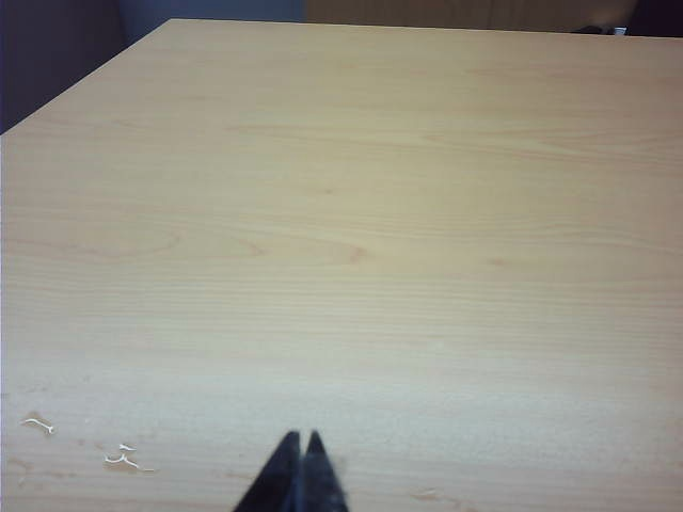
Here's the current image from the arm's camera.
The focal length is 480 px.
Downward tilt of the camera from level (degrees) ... 38 deg
